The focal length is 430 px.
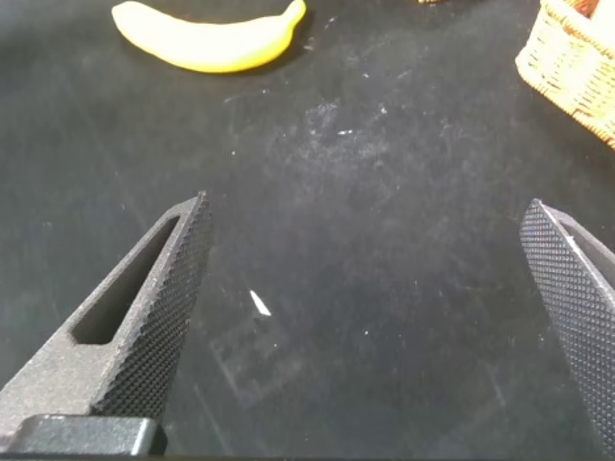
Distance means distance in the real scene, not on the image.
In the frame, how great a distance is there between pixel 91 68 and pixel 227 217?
223 millimetres

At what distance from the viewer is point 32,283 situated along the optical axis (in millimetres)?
335

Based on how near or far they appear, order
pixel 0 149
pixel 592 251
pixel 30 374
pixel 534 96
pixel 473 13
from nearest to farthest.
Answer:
pixel 30 374, pixel 592 251, pixel 534 96, pixel 473 13, pixel 0 149

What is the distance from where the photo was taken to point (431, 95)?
13.27 inches

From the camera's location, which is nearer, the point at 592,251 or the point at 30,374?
the point at 30,374

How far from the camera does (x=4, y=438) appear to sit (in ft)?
0.217

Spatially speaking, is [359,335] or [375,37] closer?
[359,335]

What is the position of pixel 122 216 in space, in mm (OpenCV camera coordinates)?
(-144, -11, 343)

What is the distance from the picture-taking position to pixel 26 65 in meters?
0.434

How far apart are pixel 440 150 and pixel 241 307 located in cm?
18.5

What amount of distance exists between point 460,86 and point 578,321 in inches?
11.24

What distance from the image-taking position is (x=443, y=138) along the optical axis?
1.047 feet

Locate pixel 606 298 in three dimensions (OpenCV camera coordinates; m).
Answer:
(0.061, 0.014, 0.083)

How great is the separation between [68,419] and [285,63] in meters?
0.357

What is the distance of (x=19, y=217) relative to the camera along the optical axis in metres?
0.362

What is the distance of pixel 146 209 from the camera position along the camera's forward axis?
34.2 centimetres

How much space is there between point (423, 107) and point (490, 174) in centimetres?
7.7

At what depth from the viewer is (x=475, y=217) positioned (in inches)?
11.41

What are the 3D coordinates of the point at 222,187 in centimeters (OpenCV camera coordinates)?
(-6.5, -3.4, 33.7)

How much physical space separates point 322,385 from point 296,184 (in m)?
0.146

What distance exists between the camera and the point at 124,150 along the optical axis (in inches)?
14.56

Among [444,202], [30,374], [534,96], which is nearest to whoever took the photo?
[30,374]

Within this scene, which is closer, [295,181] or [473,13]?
[295,181]
